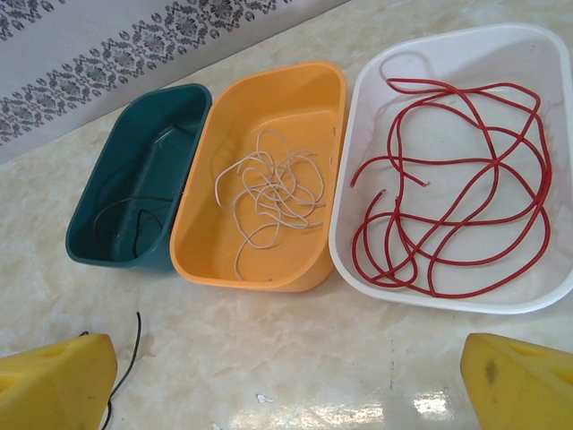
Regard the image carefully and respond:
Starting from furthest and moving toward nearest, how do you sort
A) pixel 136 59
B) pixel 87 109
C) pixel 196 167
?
pixel 87 109, pixel 136 59, pixel 196 167

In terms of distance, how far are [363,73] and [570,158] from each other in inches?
7.20

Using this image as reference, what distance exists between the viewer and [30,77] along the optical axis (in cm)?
56.3

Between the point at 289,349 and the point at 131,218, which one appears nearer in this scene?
the point at 289,349

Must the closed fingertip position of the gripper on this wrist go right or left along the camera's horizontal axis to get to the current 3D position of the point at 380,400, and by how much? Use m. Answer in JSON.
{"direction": "right", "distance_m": 0.072}

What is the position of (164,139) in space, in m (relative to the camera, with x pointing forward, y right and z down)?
(0.525, -0.183, -0.119)

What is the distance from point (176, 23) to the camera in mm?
505

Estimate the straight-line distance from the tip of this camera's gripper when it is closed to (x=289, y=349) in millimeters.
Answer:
242

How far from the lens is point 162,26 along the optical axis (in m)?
0.507

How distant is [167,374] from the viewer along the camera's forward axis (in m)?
0.361

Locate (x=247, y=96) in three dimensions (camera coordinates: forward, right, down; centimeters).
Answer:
(41.9, -4.7, -14.6)

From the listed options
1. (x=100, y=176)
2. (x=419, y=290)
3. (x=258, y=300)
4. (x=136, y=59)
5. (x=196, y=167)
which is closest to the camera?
(x=419, y=290)

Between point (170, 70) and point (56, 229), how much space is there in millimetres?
313

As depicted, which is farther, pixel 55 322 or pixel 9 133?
pixel 9 133

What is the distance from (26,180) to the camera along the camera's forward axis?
2.165 feet

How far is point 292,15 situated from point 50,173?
502 millimetres

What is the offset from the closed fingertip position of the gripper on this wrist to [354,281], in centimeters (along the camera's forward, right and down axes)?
(16.1, 4.8, 1.0)

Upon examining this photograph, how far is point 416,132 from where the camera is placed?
0.355 m

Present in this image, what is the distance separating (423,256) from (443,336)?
0.066 metres

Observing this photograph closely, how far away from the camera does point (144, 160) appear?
513 millimetres

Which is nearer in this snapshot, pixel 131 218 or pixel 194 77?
pixel 131 218

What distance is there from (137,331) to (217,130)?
9.76 inches

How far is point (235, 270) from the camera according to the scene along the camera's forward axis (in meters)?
0.371

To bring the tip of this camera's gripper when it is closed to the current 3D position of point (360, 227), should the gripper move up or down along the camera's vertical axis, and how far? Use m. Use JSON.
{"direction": "up", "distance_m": 0.027}

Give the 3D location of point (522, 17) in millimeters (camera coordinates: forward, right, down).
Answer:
(364, 246, -210)

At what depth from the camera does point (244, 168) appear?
430mm

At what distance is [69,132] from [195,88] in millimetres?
379
